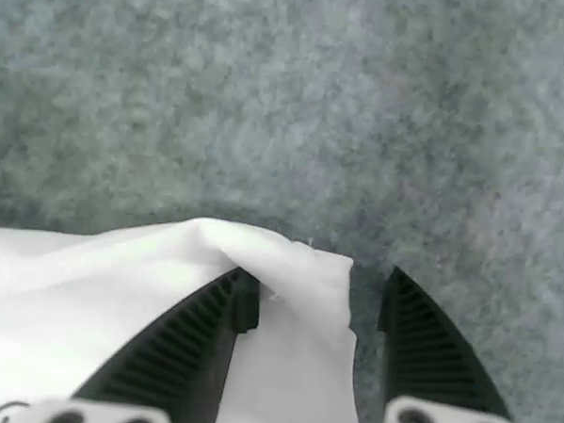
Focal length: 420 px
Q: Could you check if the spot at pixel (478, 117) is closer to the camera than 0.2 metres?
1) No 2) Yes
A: 2
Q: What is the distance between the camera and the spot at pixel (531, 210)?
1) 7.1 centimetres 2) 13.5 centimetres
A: 2
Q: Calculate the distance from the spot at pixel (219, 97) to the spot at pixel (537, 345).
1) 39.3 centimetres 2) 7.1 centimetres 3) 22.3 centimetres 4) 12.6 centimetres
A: 4
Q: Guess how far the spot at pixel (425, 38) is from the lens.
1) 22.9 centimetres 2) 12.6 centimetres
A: 2
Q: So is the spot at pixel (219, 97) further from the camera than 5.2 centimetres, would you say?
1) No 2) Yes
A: 2
